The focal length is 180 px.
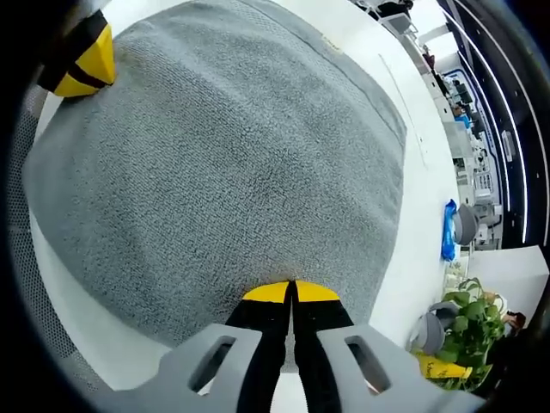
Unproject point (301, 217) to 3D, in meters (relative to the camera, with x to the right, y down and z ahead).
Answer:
(0.011, 0.012, 0.126)

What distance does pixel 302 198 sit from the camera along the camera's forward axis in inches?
5.01

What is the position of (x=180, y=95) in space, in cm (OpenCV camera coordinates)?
(-6.9, -6.8, 8.9)

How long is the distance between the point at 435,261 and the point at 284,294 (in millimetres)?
418

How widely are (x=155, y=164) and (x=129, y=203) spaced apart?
27mm

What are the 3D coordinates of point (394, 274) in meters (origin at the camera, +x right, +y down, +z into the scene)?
(0.140, 0.094, 0.189)

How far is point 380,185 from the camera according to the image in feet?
0.599

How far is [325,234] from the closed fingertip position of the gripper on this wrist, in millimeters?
36

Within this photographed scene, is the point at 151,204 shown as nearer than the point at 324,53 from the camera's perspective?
Yes

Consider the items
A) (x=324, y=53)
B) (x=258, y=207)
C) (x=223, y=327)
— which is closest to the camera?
(x=223, y=327)

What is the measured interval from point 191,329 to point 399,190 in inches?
10.34

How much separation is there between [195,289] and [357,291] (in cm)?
13.7

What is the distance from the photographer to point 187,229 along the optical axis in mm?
90

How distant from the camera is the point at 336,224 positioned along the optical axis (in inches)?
5.54

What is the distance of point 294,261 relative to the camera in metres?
0.119

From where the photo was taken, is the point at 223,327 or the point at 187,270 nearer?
the point at 223,327

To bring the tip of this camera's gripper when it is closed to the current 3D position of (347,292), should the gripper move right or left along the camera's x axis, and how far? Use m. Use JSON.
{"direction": "right", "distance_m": 0.044}

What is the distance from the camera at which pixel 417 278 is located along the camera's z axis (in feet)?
0.768

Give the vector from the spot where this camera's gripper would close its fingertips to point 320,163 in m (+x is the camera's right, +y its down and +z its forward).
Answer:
(0.017, -0.084, 0.012)

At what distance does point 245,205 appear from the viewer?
4.24 inches

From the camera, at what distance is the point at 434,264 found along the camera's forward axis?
0.293 metres

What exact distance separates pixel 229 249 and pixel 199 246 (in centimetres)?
1.8

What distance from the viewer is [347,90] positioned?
0.177m

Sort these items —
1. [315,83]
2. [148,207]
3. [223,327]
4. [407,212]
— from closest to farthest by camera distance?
1. [223,327]
2. [148,207]
3. [315,83]
4. [407,212]

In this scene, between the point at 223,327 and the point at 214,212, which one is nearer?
the point at 223,327

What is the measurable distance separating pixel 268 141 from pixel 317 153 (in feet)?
0.140

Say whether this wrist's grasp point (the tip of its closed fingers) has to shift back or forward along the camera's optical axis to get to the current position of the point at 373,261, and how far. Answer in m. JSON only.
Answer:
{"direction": "forward", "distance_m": 0.037}
